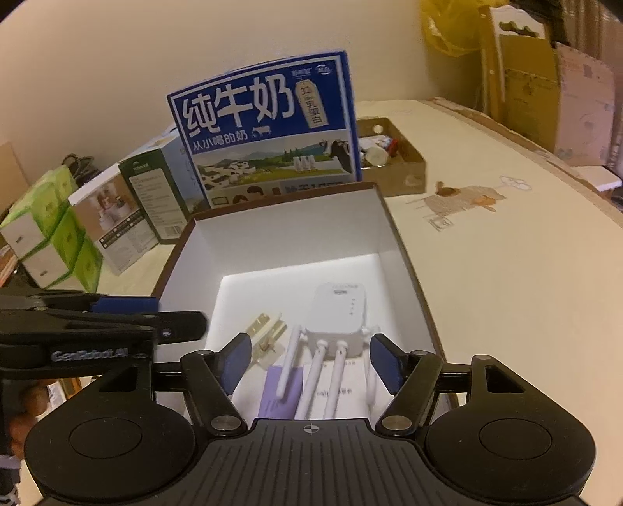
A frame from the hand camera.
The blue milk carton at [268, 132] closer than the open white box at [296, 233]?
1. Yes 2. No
1.
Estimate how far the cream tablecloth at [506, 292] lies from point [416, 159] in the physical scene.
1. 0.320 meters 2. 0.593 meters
1.
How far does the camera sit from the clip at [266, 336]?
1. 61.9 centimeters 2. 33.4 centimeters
2.
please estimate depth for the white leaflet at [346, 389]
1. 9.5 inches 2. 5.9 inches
1.
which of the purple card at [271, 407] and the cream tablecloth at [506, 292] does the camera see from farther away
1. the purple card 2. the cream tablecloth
2.
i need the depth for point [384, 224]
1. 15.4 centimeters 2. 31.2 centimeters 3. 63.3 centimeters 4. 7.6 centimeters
2.
